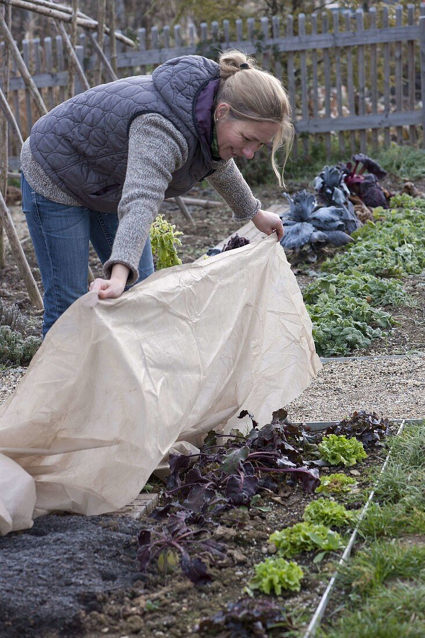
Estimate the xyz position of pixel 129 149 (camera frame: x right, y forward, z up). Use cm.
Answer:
(-27, 229, 54)

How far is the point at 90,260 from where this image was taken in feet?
21.9

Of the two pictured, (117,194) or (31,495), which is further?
(117,194)

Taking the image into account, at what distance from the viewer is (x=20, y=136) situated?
5566mm

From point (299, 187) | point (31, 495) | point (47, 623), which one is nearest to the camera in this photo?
point (47, 623)

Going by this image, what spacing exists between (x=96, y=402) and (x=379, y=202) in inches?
221

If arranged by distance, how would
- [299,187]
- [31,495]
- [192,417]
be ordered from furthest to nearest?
[299,187] > [192,417] > [31,495]

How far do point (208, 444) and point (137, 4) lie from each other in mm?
13847

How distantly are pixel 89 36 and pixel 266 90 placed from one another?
5.54 meters

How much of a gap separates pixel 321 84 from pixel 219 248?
7.37 m

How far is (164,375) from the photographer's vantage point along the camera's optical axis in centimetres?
235

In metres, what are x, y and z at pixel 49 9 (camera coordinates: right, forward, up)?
(-1.44, 6.33, 2.74)

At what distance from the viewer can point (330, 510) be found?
86.7 inches

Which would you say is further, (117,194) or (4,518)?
(117,194)

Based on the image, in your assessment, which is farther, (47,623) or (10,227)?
(10,227)

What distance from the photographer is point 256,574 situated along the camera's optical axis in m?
2.01

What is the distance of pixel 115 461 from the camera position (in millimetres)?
2240

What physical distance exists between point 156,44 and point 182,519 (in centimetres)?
871

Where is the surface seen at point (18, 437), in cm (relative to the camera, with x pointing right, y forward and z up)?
(-62, 230, -38)

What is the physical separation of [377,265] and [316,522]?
3383mm

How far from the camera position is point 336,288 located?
4922 millimetres

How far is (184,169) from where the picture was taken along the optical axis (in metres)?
2.55

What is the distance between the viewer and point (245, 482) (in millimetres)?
2406
